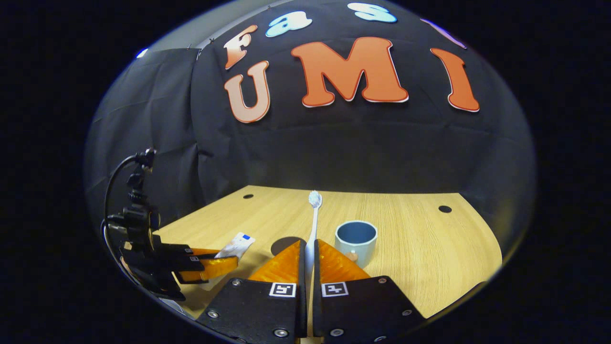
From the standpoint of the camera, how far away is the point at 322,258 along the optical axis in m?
0.101

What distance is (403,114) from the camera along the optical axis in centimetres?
39.0

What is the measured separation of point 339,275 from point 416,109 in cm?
53.9

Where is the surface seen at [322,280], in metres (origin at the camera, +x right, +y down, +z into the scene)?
(0.009, 0.070, 0.070)

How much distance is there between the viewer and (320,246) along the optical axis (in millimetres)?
121

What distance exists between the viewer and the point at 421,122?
36.7 cm

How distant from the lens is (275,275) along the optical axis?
3.01 inches

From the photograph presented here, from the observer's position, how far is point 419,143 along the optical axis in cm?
40.6

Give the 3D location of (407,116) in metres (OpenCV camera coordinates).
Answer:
(0.330, -0.220, 0.385)

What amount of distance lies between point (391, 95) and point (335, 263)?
20.55 inches

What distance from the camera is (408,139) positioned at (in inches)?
16.48

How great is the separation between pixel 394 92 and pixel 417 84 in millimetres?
98

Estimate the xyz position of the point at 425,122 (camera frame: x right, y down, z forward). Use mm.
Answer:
(390, -199, 361)

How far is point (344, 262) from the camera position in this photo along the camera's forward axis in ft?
0.302

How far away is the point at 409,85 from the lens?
1.053 feet
